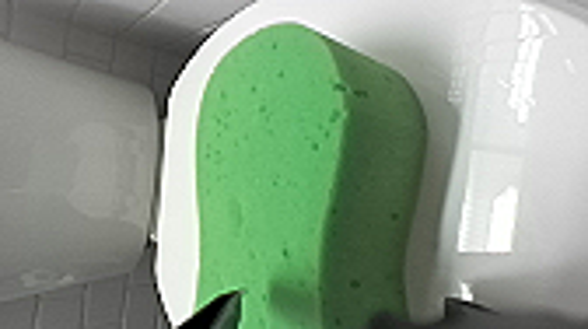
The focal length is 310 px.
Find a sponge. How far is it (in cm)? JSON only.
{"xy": [313, 131], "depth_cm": 11.8}
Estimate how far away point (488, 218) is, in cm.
12.5
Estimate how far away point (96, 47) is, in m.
0.578
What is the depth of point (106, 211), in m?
0.464
